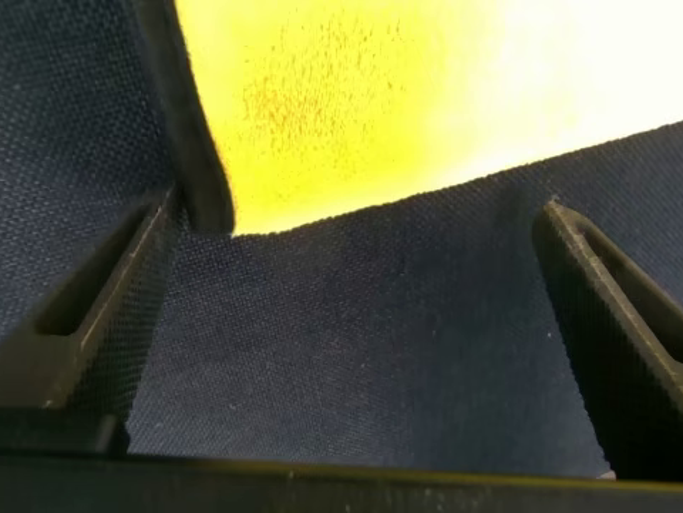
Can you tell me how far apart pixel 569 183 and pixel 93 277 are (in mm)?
155

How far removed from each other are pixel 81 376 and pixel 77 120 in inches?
2.83

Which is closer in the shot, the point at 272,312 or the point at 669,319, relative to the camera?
the point at 669,319

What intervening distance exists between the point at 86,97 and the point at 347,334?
4.25 inches

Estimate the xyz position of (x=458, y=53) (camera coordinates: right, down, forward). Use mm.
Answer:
(32, -55, 126)

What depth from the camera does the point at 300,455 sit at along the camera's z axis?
181mm

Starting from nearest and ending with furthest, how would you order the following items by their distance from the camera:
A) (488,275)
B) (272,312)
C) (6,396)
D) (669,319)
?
(6,396) < (669,319) < (272,312) < (488,275)

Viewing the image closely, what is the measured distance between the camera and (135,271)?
0.090 m

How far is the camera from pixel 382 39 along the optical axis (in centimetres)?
11.9

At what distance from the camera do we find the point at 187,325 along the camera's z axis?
0.143m

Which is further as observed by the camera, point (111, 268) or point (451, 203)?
point (451, 203)

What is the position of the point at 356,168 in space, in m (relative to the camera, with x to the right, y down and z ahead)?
(0.004, -0.024, 0.129)

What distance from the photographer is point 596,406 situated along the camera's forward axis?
9.6 cm

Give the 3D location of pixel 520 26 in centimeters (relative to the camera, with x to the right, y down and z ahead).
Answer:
(4.9, -6.3, 12.8)

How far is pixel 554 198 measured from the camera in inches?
6.61

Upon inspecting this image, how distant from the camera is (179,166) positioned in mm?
119

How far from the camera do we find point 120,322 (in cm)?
8.3

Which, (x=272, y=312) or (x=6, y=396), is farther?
(x=272, y=312)

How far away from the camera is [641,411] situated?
82 millimetres

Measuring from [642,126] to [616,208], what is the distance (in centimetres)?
3.6

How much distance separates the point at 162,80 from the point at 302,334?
90 mm

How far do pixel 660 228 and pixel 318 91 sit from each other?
15.3cm

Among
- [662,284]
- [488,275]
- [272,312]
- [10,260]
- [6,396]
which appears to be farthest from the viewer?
[662,284]
